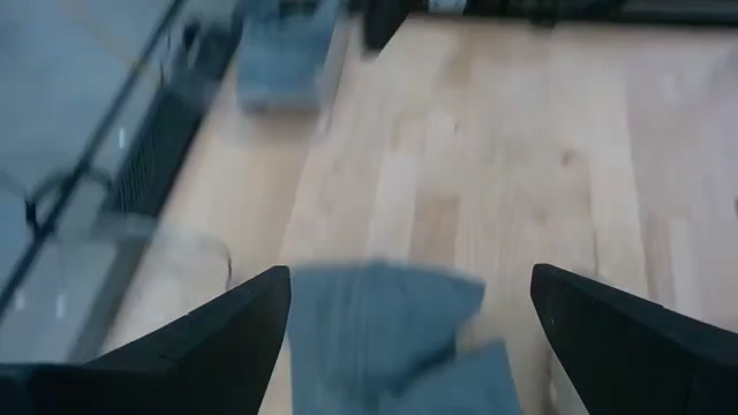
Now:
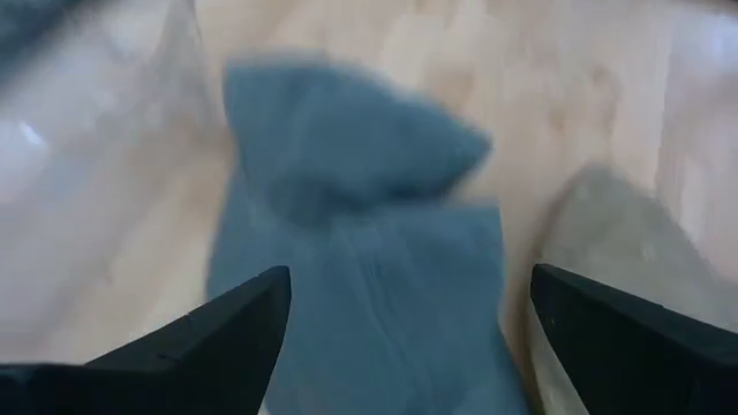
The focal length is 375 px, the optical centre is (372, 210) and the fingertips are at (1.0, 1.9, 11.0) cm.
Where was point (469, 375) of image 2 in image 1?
out of view
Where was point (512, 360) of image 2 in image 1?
out of view
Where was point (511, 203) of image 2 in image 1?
[514, 331]
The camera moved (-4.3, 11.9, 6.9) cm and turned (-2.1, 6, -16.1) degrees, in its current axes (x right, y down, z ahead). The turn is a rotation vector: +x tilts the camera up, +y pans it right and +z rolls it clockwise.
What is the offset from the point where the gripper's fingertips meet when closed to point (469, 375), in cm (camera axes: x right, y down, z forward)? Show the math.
Same point in image 1: out of view, so can't triangulate
Depth: about 24.6 cm
Right of the camera: about 6.5 cm
Down from the camera: about 10.9 cm
Offset = (right, down, depth) - fingertips = (6.5, 10.9, 24.6) - (1.0, 1.9, 11.0) = (5.5, 9.0, 13.6) cm
Would the fingertips close on that exact spot? no
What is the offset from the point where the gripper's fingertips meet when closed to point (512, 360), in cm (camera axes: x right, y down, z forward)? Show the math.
Same point in image 1: out of view, so can't triangulate
Depth: about 25.4 cm
Right of the camera = (x - centre x) * depth / focal length = (512 - 372) * 25.4 / 375 = 9.5 cm
Down from the camera = (y - centre y) * depth / focal length = (360 - 210) * 25.4 / 375 = 10.2 cm
Offset = (right, down, depth) - fingertips = (9.5, 10.2, 25.4) - (1.0, 1.9, 11.0) = (8.5, 8.3, 14.4) cm
Would the fingertips close on that exact spot? no
